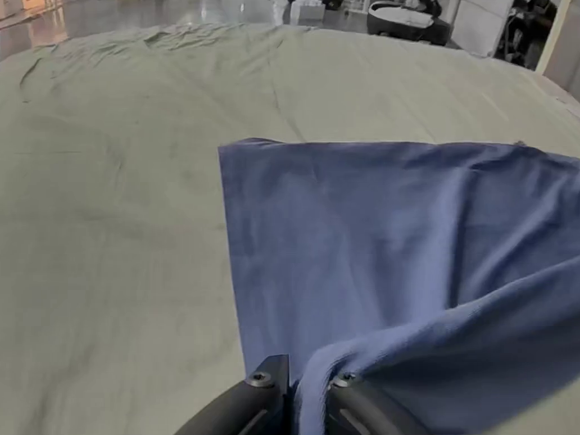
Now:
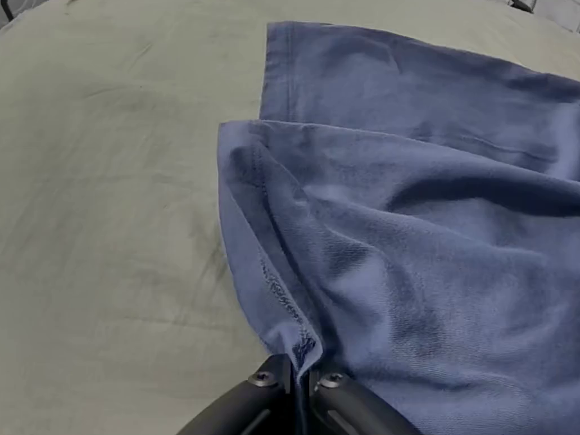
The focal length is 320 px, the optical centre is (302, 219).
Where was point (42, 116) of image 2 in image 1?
[50, 237]
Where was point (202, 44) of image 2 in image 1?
[166, 160]
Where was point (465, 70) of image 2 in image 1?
[371, 166]
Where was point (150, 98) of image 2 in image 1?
[141, 223]
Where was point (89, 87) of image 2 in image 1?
[83, 208]
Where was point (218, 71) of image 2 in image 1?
[187, 193]
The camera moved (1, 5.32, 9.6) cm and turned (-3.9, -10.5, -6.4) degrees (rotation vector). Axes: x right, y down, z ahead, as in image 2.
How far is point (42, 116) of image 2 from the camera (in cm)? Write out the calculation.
Match in image 1: (50, 237)
Lens distortion: too large to triangulate
Depth by eye ~ 18.3 cm
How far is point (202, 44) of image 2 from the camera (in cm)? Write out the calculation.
Match in image 1: (166, 160)
Lens distortion: too large to triangulate
Depth by eye ~ 24.6 cm
